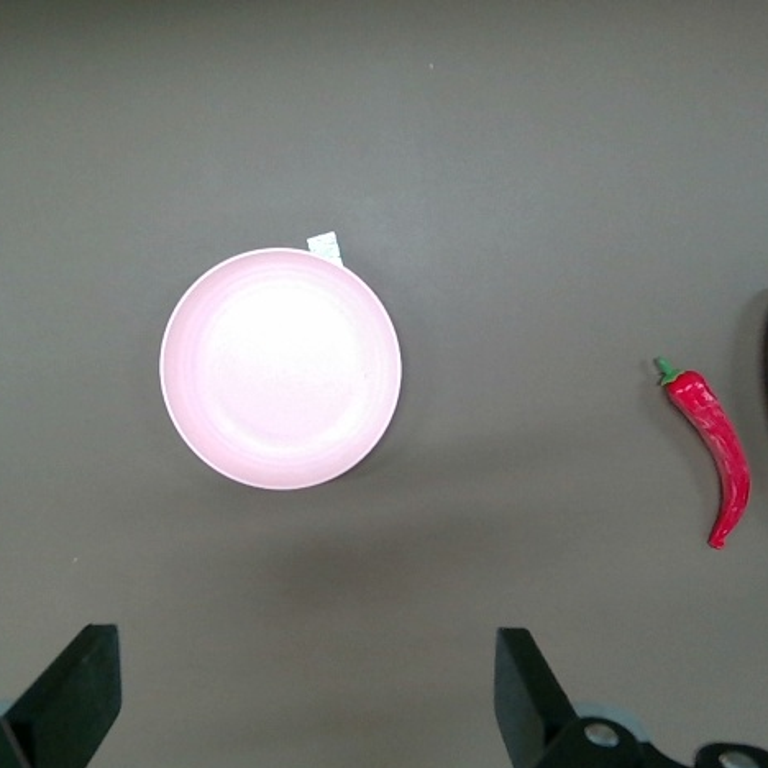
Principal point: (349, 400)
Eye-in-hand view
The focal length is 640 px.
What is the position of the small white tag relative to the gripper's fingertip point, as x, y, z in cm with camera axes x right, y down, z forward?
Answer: (-1.0, -19.0, 37.0)
